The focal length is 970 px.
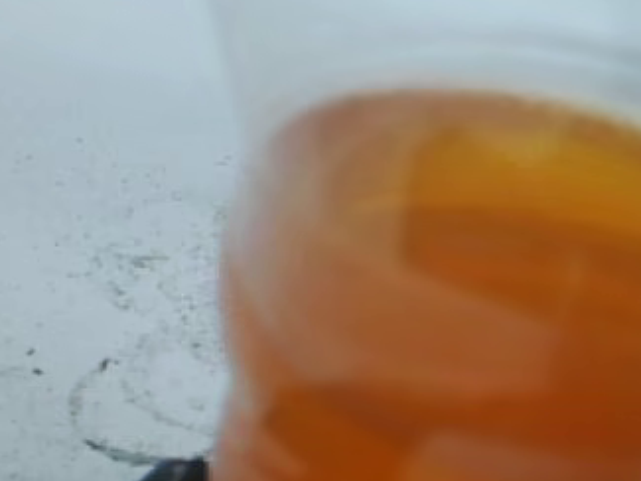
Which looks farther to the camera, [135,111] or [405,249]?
[135,111]

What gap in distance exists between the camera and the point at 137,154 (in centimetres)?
24.8

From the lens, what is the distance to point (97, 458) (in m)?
0.161

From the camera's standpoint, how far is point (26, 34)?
0.980 ft

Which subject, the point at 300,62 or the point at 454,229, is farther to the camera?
the point at 300,62

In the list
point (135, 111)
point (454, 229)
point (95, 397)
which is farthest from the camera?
point (135, 111)

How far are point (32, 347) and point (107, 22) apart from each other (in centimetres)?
15.9

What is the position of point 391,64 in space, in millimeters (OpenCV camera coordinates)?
(23, -56, 310)

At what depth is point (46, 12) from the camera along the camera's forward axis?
1.029 ft

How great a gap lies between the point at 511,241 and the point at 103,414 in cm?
10.8

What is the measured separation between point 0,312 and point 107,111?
89mm

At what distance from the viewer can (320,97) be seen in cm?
28.8

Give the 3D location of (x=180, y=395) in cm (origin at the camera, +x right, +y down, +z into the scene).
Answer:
(-2.5, 2.8, 17.6)

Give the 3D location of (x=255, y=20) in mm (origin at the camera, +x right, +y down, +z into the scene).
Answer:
(-21, -73, 332)

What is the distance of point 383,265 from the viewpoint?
8.56 inches

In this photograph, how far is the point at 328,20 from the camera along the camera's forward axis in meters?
0.330

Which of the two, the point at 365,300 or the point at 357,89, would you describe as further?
the point at 357,89

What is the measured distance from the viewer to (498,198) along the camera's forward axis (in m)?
0.247

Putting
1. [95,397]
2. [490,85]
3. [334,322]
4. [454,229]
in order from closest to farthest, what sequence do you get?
1. [95,397]
2. [334,322]
3. [454,229]
4. [490,85]

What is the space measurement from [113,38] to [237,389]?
0.532ft

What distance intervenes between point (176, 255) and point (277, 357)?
3.9 cm

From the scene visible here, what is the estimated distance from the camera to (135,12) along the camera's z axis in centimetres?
32.6
